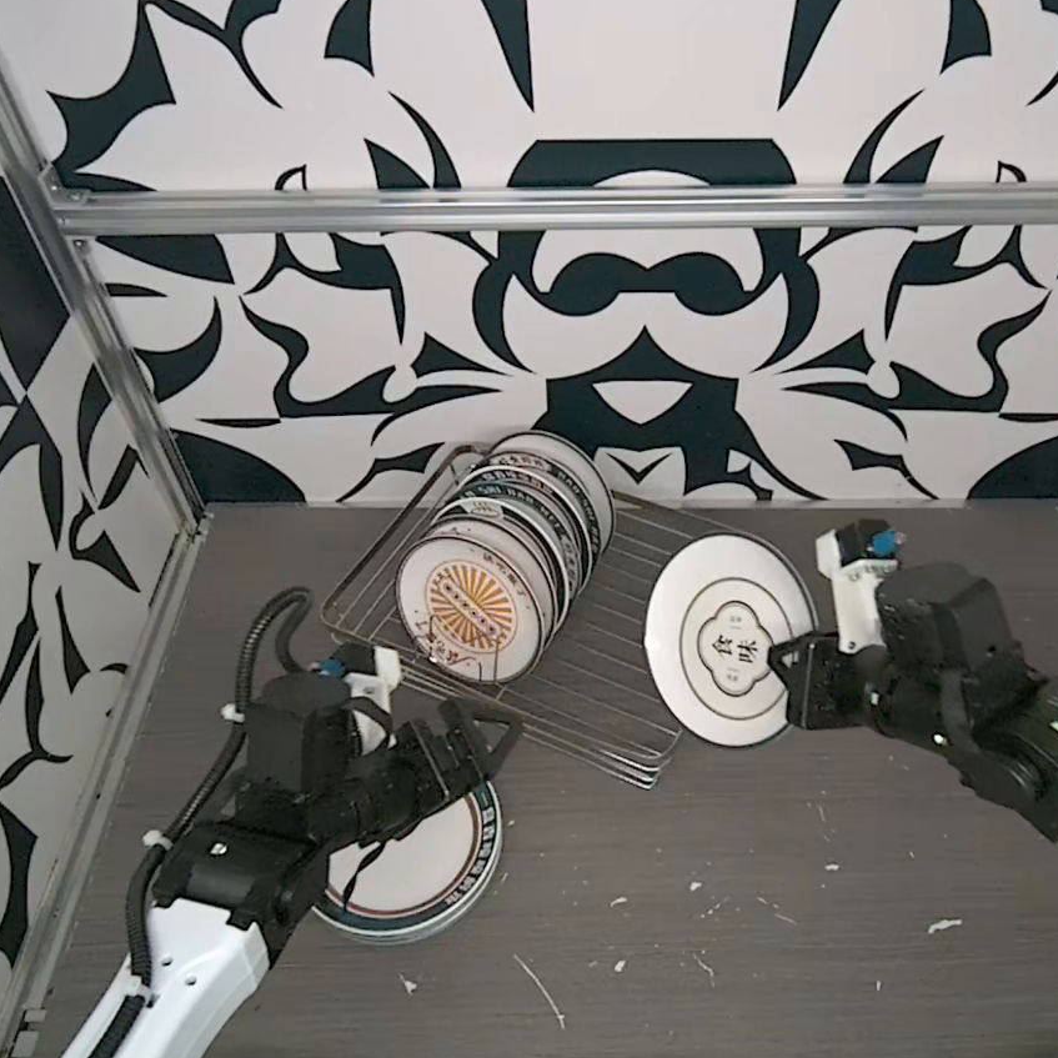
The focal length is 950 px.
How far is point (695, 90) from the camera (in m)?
0.87
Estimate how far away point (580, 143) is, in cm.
91.7
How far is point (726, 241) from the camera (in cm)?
99.9
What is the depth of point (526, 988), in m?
0.85
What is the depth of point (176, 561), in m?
1.24
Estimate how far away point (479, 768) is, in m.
0.68
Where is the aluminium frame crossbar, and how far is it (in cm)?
(70, 206), 93.1 cm
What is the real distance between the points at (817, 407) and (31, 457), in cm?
87.4
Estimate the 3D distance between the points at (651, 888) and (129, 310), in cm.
84.0
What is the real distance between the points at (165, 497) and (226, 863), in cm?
79.6
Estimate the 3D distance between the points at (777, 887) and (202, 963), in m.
0.56
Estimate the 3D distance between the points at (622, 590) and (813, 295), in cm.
39.4
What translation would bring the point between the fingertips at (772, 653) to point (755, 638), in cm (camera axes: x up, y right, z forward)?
1.2, -1.2, 1.0
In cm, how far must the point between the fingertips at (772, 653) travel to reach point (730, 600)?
5.8
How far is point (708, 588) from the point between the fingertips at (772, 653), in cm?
8.2
